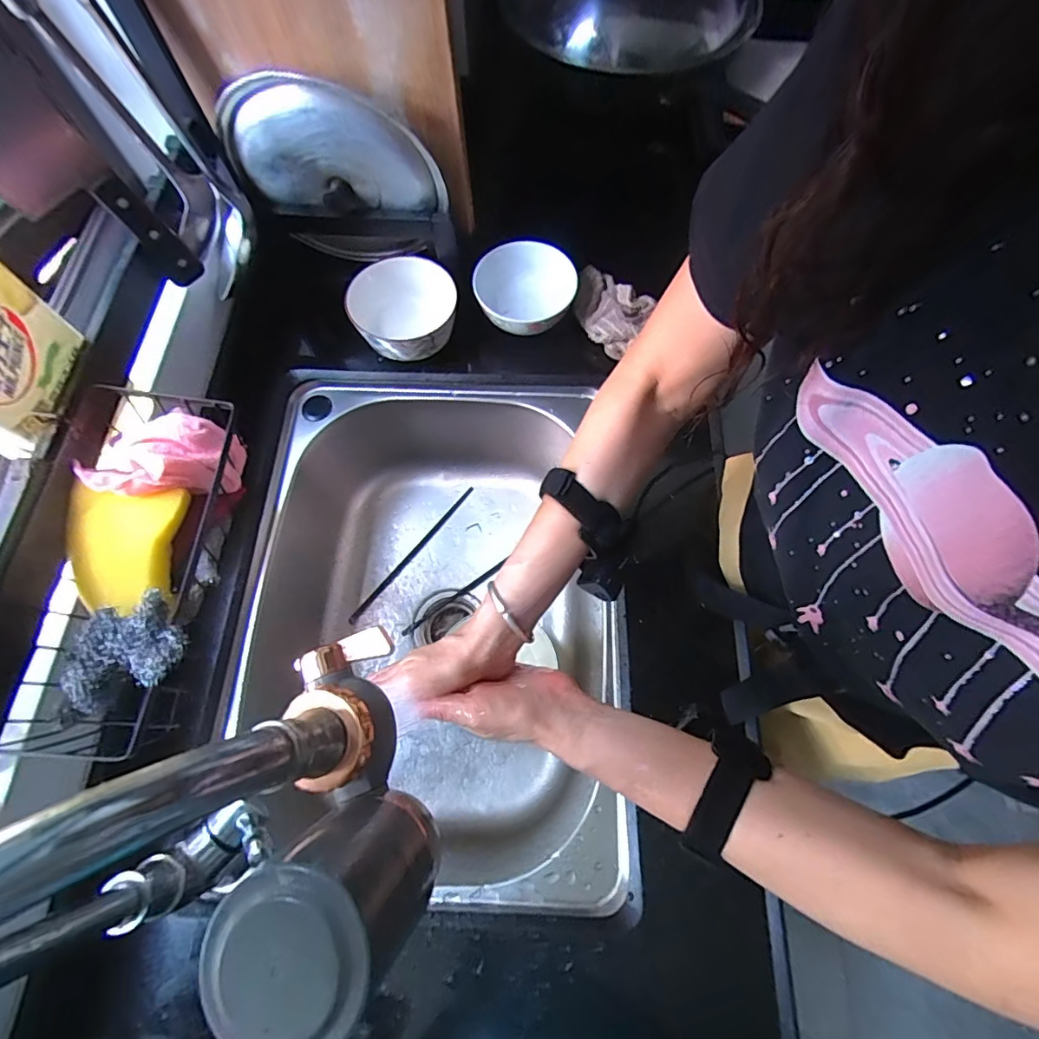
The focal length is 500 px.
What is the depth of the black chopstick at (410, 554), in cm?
76.1
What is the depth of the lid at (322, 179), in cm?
54.3
